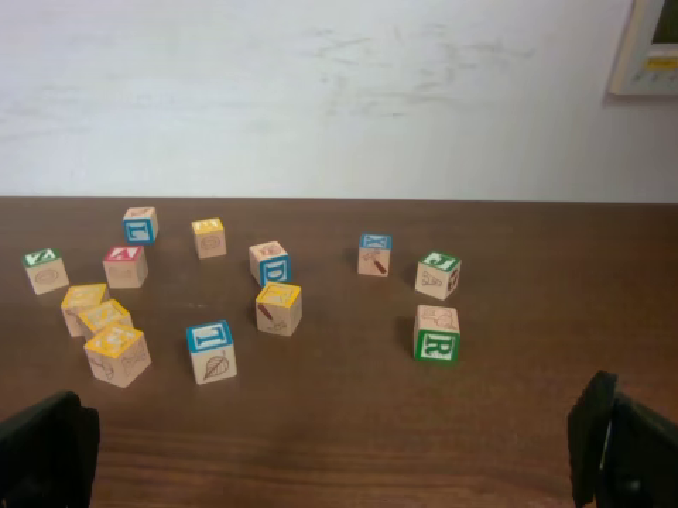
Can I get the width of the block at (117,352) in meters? roughly 0.041 m
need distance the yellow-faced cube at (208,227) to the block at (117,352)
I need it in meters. roughly 0.194 m
